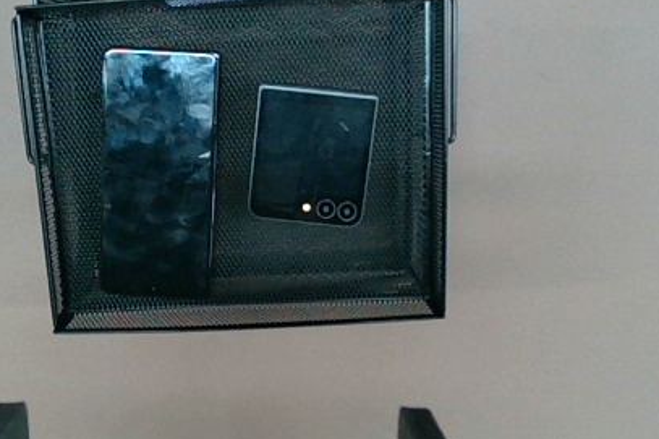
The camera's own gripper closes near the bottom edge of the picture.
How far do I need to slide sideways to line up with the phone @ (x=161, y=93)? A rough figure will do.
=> Left 5 centimeters.
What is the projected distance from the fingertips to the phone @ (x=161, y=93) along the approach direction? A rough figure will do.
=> 23 centimeters.
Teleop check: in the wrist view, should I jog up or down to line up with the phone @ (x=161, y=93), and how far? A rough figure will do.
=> Up 9 centimeters.
